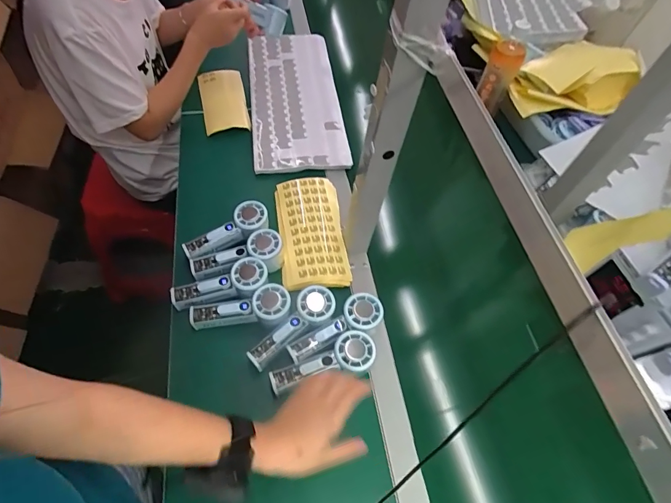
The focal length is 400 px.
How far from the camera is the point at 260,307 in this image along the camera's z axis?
59.4 cm

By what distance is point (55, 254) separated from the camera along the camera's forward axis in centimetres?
150.2

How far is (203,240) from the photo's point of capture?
0.668m

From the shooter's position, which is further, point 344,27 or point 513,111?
point 344,27

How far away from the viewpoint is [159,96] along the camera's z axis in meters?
0.814

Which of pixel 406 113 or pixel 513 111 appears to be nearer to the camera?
pixel 406 113

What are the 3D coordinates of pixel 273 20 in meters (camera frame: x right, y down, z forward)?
(-0.146, -0.536, 0.927)

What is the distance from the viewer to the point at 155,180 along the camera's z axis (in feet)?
3.135

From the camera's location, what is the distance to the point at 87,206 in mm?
1093

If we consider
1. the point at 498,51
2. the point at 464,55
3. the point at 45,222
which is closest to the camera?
the point at 498,51

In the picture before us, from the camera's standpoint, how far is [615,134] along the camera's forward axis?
590 mm

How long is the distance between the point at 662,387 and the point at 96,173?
49.59 inches

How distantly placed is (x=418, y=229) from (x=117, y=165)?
54.34 inches

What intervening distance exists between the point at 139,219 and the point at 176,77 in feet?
1.431

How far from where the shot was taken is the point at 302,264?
2.222 ft

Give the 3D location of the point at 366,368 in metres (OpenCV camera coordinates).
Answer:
(0.041, 0.162, 0.562)

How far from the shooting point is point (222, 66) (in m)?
0.955

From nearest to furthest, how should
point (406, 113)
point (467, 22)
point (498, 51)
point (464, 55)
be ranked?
point (406, 113) < point (498, 51) < point (467, 22) < point (464, 55)

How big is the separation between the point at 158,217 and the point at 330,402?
32.14 inches

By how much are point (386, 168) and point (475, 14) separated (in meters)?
0.642

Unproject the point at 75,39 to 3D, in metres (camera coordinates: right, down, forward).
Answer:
(-0.430, -0.350, 0.627)

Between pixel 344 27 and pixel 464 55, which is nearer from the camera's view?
pixel 464 55

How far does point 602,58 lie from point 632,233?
42.9 cm
